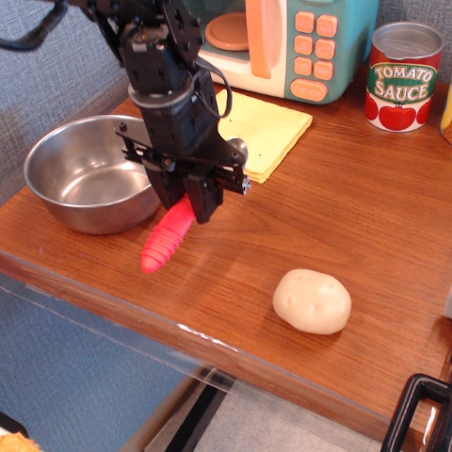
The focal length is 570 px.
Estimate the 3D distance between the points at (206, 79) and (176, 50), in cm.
4.0
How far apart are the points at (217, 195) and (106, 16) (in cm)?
14.8
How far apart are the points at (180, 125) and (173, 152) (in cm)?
2.4
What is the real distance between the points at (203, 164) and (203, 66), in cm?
6.3
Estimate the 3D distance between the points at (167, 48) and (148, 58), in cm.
1.3
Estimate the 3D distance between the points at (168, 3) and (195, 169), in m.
0.12
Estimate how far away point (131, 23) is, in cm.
33.6
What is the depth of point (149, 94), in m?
0.34
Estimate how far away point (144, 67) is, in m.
0.33
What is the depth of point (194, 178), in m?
0.38
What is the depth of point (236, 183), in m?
0.38
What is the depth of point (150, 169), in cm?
39.8
